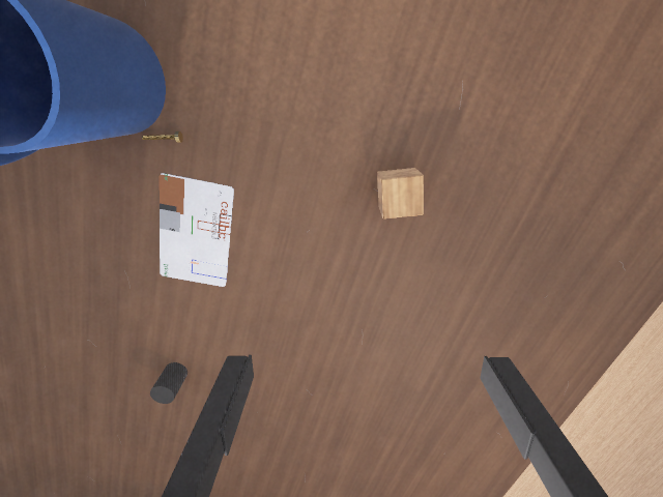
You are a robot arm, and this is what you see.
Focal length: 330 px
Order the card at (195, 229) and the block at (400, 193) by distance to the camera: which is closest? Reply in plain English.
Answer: When the card at (195, 229) and the block at (400, 193) are compared by distance to the camera, the closer is the block.
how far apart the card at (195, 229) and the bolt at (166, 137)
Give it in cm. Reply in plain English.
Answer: The card at (195, 229) and the bolt at (166, 137) are 6.9 centimeters apart.
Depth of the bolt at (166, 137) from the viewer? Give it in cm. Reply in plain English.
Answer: The distance from the camera to the bolt at (166, 137) is 22.8 centimeters.
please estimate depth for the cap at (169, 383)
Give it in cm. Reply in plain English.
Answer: The distance from the camera to the cap at (169, 383) is 29.2 centimeters.
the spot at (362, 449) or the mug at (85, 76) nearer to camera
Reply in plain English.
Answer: Of the mug at (85, 76) and the spot at (362, 449), the one nearer the lens is the mug at (85, 76).
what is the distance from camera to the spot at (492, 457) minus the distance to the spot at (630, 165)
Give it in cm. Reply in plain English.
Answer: Taking the spot at (630, 165) as the reference, the spot at (492, 457) is farther away by 12.5 centimeters.
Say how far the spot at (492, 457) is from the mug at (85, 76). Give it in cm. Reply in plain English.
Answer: Straight-line distance, the spot at (492, 457) to the mug at (85, 76): 46.4 centimeters.
